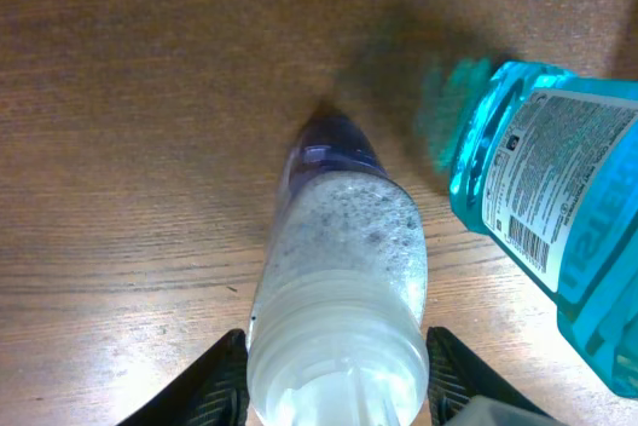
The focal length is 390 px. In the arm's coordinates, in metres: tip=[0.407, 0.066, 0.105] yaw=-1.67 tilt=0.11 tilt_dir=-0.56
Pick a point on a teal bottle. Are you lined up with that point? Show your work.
Teal bottle: at (584, 159)
Spot straight below the gripper: (337, 348)
Gap right in the picture ≈ 0.069 m
Gap up in the picture ≈ 0.041 m
Picture right, in the arm's axes = (cos(yaw), sin(yaw)) = (cos(-1.67), sin(-1.67)) = (-0.099, -0.995)
Picture up, in the arm's axes = (-sin(yaw), cos(yaw)) = (0.995, -0.099)
Move = gap right × picture right + gap up × picture up = 0.069 × (-0.099, -0.995) + 0.041 × (0.995, -0.099) = (0.034, -0.073) m
Target = tip + move = (0.407, 0.066) + (0.034, -0.073) = (0.441, -0.007) m
Length of the move = √(0.034² + (-0.073)²) = 0.081 m
Lined up (within 0.02 m)? 0.081 ≥ 0.02, so no
